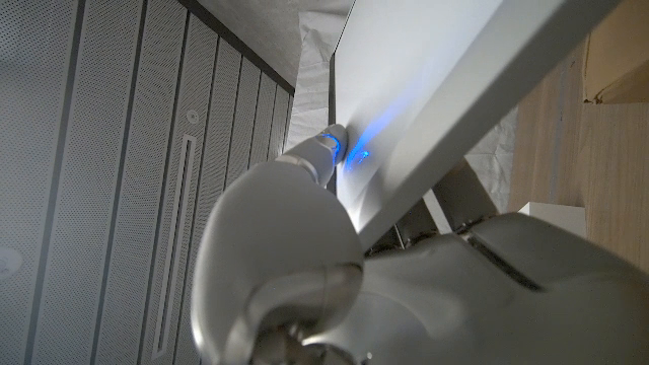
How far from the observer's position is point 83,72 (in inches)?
37.23

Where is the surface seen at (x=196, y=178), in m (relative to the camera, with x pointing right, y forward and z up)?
(-0.808, 1.404, 0.085)

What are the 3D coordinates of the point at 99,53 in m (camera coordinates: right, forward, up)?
(-0.986, 0.983, 0.565)

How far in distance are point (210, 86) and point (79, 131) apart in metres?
0.687

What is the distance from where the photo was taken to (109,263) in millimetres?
1068

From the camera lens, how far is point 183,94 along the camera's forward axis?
129.2 cm

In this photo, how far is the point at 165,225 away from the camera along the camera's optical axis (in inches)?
50.31

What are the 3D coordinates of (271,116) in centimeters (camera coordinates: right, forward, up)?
(-47.5, 196.4, 62.4)

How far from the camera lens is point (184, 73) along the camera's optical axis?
1286 mm

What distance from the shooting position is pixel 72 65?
0.917 m

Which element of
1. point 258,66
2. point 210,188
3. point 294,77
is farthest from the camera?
point 294,77

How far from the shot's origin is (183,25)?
49.57 inches

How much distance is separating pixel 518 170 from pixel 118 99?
1.597 metres

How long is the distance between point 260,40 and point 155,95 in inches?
30.66

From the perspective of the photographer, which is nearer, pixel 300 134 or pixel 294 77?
pixel 300 134

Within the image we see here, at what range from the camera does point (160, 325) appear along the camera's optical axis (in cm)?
130.0

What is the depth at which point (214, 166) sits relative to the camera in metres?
1.509

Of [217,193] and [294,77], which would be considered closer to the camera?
[217,193]

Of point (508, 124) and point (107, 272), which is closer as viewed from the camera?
point (508, 124)

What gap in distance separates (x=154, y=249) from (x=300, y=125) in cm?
103.1

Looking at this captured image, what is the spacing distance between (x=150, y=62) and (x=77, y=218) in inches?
29.68

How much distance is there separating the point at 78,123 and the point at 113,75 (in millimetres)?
246

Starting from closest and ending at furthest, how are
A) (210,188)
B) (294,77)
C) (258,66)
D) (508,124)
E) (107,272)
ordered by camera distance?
(508,124), (107,272), (210,188), (258,66), (294,77)
